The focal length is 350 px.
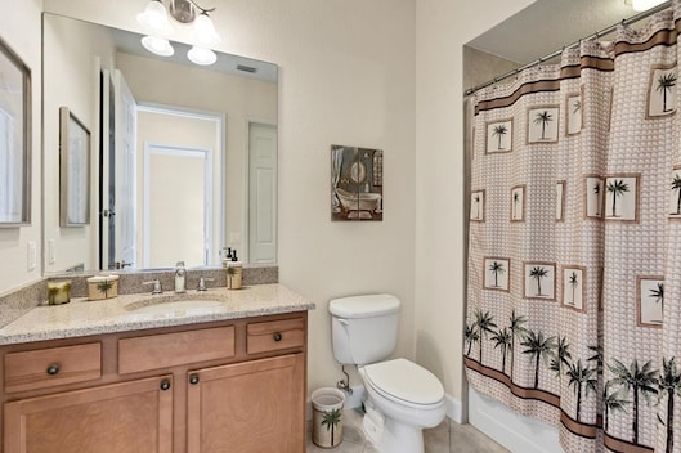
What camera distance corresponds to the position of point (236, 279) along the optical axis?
1.83 meters

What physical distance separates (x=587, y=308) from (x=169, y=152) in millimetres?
2052

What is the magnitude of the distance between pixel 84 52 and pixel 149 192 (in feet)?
2.32

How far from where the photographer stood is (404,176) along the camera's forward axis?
94.0 inches

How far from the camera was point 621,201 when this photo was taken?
52.9 inches

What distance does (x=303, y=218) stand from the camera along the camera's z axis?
206 cm

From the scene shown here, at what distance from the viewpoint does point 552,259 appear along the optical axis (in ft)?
5.41

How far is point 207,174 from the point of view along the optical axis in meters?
1.87

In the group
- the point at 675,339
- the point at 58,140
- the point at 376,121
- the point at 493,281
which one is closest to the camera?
the point at 675,339

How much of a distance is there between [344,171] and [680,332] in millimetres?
1618

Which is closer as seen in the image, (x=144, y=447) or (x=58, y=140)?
(x=144, y=447)

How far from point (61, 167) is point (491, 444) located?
2560 mm

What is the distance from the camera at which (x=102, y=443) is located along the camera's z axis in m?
1.20

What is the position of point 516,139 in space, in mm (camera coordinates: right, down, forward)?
(892, -441, 1776)

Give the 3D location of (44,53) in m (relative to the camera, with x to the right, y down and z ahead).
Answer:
(-1.29, -0.76, 1.49)

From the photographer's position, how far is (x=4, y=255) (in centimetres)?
117

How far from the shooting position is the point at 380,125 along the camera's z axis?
229cm

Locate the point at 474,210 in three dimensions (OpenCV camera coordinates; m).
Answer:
(0.77, -0.09, 2.01)

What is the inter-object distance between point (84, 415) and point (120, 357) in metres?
0.21

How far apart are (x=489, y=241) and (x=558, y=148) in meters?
0.56

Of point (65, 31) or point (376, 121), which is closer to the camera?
point (65, 31)

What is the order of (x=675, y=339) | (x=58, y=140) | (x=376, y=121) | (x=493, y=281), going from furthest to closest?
1. (x=376, y=121)
2. (x=493, y=281)
3. (x=58, y=140)
4. (x=675, y=339)

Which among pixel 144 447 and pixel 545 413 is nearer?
pixel 144 447
